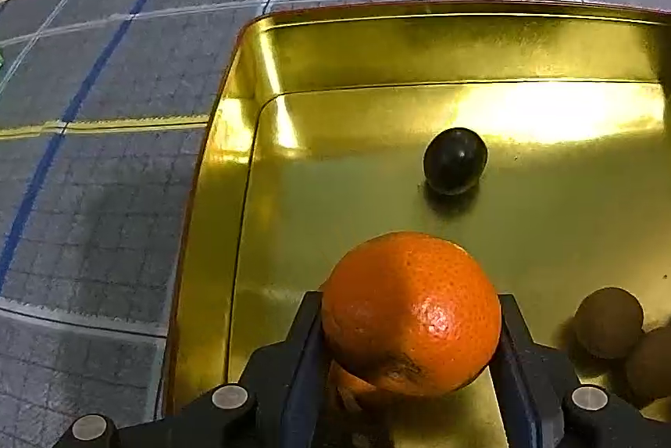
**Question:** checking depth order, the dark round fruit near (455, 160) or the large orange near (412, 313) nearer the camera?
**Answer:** The large orange is closer to the camera.

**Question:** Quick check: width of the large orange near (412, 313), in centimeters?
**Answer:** Close to 4 cm.

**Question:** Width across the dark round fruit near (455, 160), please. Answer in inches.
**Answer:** It's about 1 in across.

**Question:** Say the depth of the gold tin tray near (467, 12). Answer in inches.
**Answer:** Its depth is about 8 in.

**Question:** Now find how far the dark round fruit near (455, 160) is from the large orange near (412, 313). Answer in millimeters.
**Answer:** About 100 mm, straight-line.

